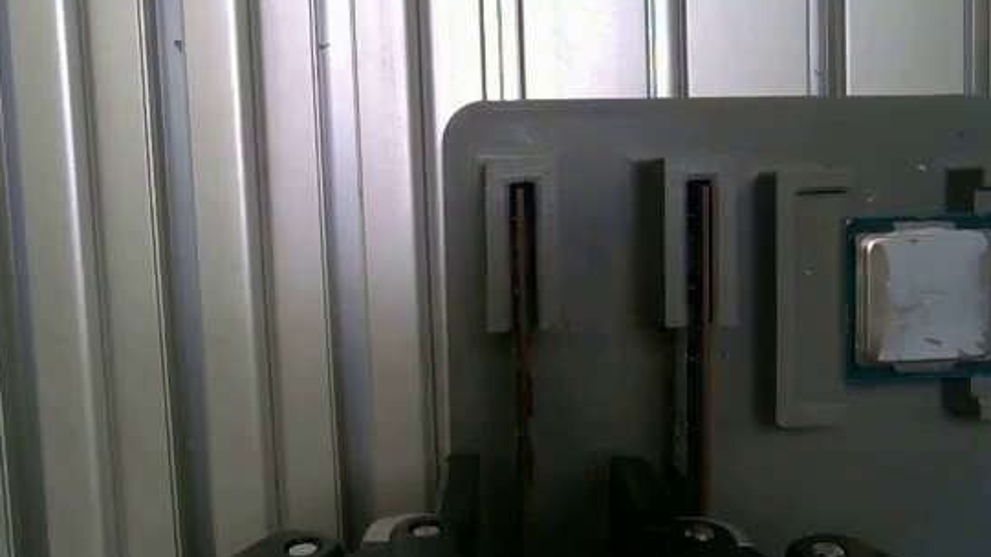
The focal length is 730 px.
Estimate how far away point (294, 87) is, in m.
0.171
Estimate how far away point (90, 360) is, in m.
0.173
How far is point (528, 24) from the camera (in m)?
0.171
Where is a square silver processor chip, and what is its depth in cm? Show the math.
Location: (924, 273)
Endpoints: (926, 224), (926, 369)
Size in pixels = 369 - 224 = 145 px
Real size ≈ 3.3 cm
Depth = focal length · real size / size in pixels = 730 · 3.3 / 145 = 16.6 cm
